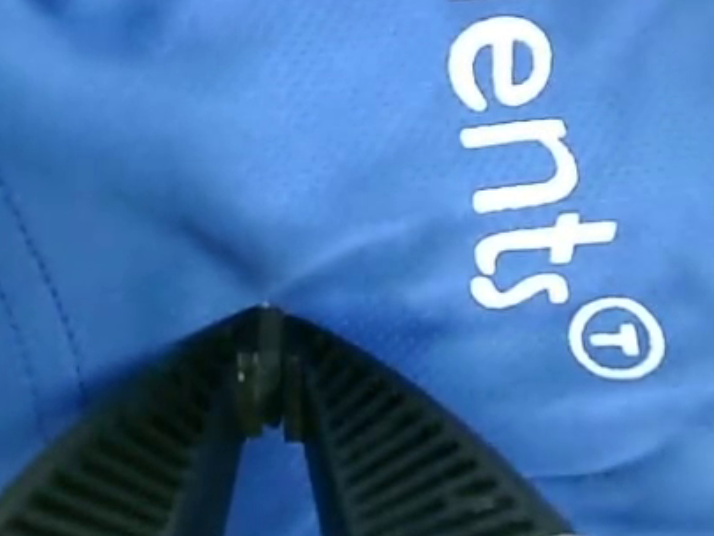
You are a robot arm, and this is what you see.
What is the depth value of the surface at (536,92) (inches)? The depth is 5 in.
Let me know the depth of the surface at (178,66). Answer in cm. I'd estimate 10 cm.
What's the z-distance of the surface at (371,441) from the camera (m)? 0.09 m from the camera.
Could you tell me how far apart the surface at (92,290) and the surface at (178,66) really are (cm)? About 3 cm.
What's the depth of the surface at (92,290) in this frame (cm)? 11 cm from the camera.
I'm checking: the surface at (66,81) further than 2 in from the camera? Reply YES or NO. YES
